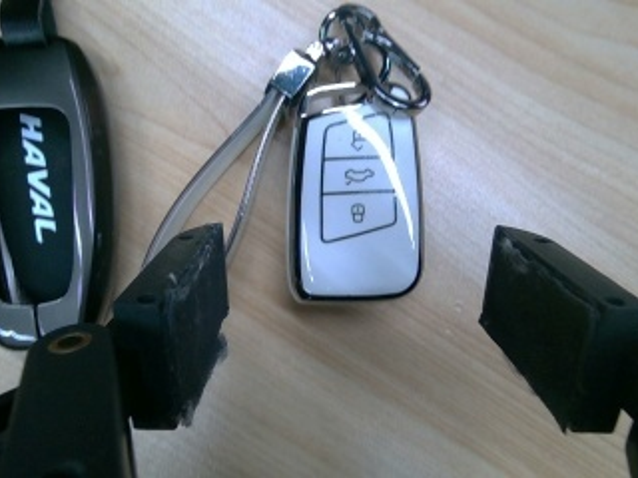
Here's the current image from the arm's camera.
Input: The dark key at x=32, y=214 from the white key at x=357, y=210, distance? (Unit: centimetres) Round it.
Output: ~9 centimetres
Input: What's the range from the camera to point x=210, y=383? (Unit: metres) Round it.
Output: It's 0.13 metres away.
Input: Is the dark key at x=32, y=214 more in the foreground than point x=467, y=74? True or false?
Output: true
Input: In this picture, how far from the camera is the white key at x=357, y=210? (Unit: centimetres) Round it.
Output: The depth is 13 centimetres.
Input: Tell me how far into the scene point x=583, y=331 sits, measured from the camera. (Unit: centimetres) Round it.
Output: 7 centimetres or so.
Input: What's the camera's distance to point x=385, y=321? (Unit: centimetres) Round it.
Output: Maybe 14 centimetres.
